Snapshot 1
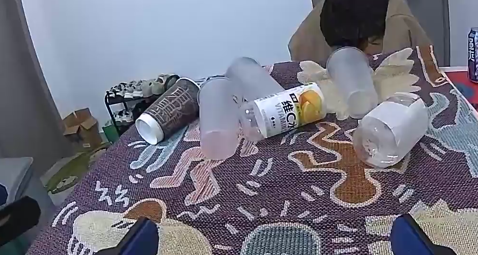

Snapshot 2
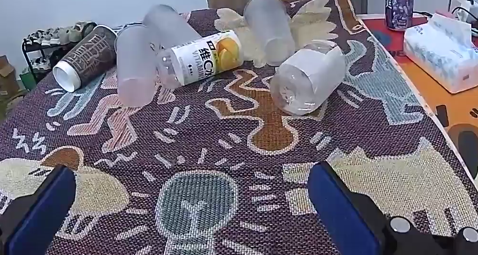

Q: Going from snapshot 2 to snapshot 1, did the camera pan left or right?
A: left
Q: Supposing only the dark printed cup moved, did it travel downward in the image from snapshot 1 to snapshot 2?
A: no
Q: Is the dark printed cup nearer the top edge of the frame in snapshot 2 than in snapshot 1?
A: yes
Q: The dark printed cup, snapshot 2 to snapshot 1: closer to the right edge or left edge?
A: right edge
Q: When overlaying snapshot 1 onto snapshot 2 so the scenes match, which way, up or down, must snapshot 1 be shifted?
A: up
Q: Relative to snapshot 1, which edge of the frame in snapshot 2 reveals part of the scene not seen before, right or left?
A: right
